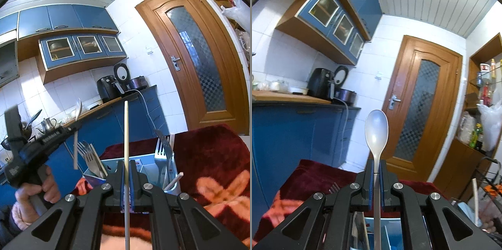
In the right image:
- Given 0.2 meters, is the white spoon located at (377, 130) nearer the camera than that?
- yes
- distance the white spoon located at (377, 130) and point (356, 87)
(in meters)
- I get 1.445 meters.
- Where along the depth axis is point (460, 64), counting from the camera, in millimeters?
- Maybe 1156 millimeters.
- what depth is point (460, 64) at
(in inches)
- Maybe 45.6 inches.
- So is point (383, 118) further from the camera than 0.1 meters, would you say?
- yes
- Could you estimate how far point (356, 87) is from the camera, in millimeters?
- It's 1469 millimeters away.
